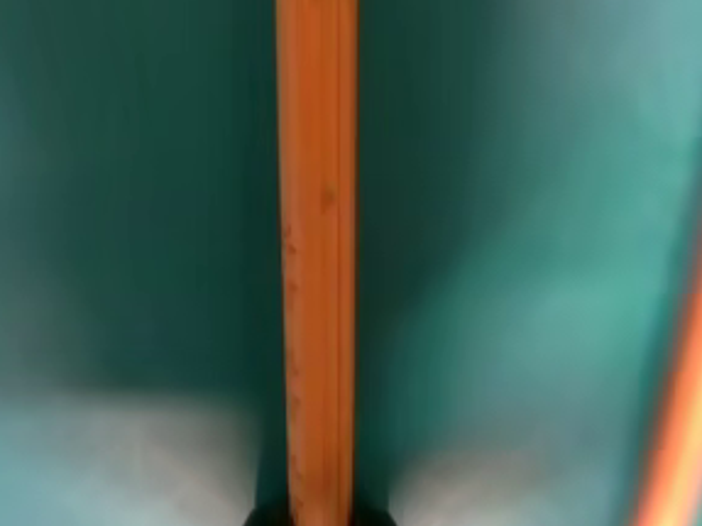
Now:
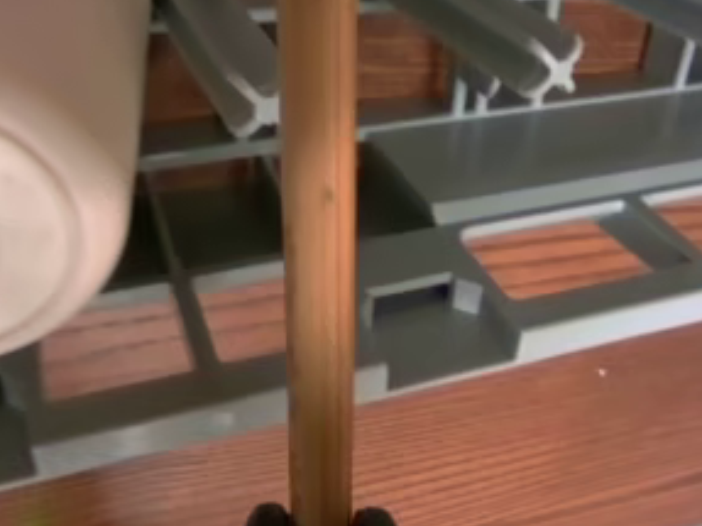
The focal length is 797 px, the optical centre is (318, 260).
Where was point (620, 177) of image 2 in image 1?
out of view
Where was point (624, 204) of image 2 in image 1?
out of view
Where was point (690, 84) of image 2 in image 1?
out of view
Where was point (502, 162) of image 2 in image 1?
out of view
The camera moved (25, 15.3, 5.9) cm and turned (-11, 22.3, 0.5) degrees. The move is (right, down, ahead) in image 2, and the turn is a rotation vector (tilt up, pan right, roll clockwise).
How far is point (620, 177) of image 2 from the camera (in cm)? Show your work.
Match in image 1: out of view, so can't triangulate
Depth ≈ 20.9 cm
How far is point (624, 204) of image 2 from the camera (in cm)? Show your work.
Match in image 1: out of view, so can't triangulate
Depth ≈ 20.2 cm
